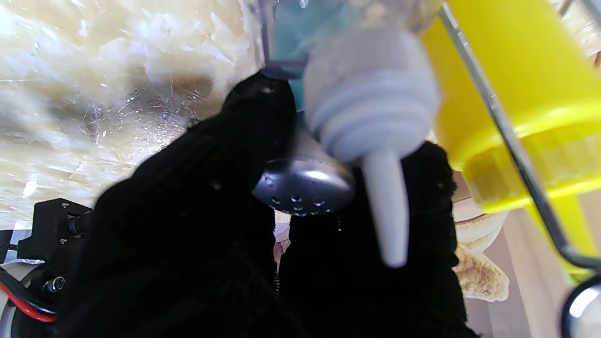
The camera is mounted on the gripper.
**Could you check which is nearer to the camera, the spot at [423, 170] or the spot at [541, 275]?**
spot at [423, 170]

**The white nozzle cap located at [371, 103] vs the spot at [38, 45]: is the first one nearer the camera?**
yes

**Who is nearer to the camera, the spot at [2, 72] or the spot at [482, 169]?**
spot at [482, 169]

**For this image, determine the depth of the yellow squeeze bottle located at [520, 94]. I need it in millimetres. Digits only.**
70

